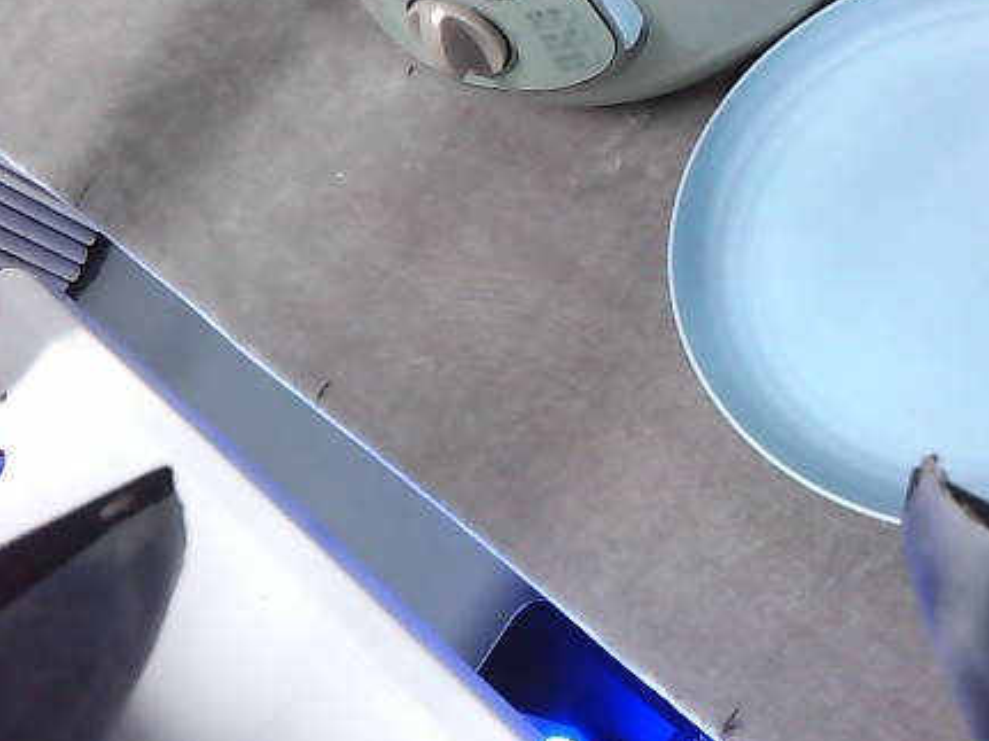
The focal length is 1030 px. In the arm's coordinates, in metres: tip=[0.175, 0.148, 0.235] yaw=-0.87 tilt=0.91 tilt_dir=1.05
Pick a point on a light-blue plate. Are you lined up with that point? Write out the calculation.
Light-blue plate: at (967, 239)
Going straight down, the gripper lands at: (830, 685)
Gap right in the picture ≈ 0.063 m
Gap up in the picture ≈ 0.138 m
Picture right, in the arm's axes = (cos(yaw), sin(yaw)) = (cos(-0.87), sin(-0.87)) = (0.645, -0.764)
Picture up, in the arm's axes = (-sin(yaw), cos(yaw)) = (0.764, 0.645)
Move = gap right × picture right + gap up × picture up = 0.063 × (0.645, -0.764) + 0.138 × (0.764, 0.645) = (0.146, 0.041) m
Target = tip + move = (0.175, 0.148) + (0.146, 0.041) = (0.321, 0.189) m
Distance to move = √(0.146² + 0.041²) = 0.152 m
Lined up (within 0.02 m)? 0.152 ≥ 0.02, so no
